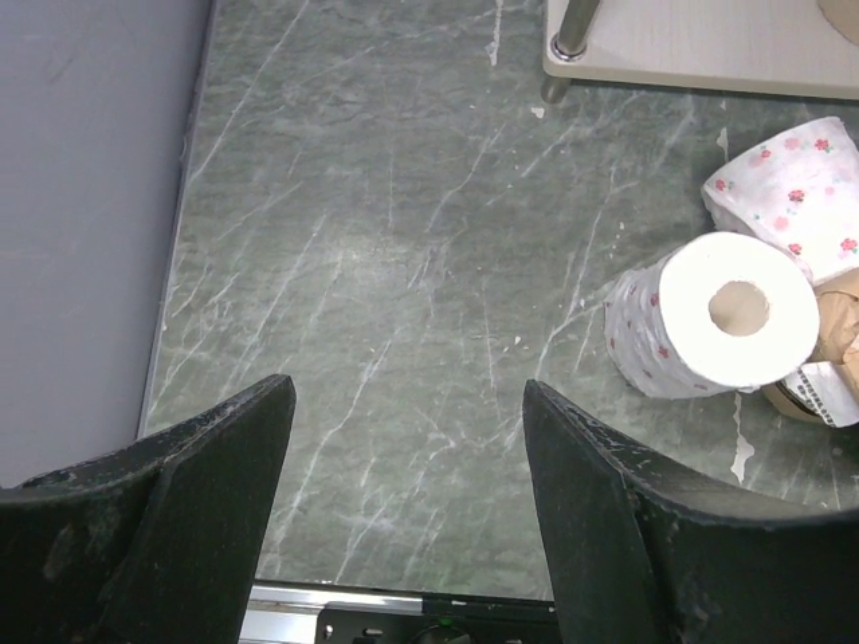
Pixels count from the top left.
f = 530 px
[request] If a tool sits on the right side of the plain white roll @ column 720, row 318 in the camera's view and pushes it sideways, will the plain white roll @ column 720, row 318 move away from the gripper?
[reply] no
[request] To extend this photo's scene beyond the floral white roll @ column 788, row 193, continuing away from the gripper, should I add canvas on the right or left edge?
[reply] right
